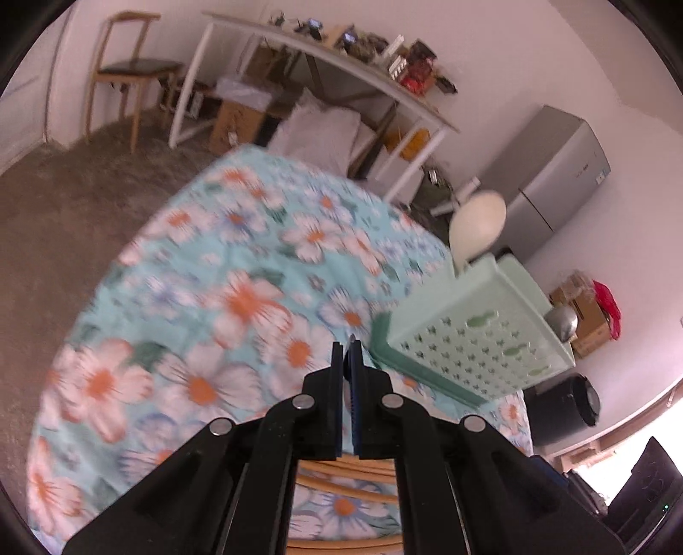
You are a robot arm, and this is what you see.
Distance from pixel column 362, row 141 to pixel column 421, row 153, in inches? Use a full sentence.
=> Between pixel column 421, row 153 and pixel column 362, row 141, the distance is 24.2 inches.
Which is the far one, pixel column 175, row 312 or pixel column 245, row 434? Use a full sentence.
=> Depth comparison of pixel column 175, row 312 and pixel column 245, row 434: the farther is pixel column 175, row 312.
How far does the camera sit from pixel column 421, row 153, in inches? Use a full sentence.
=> From the viewpoint of this photo, pixel column 421, row 153 is 36.0 inches away.
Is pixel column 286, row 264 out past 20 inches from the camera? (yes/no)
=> no
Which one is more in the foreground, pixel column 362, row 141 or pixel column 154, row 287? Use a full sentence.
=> Comparing pixel column 362, row 141 with pixel column 154, row 287, the nearer to the camera is pixel column 154, row 287.
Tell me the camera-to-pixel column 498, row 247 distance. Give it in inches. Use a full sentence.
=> Measured from the camera, pixel column 498, row 247 is 72.6 inches away.
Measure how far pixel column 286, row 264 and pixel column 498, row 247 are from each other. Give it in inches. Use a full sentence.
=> The straight-line distance between pixel column 286, row 264 and pixel column 498, row 247 is 83.2 inches.
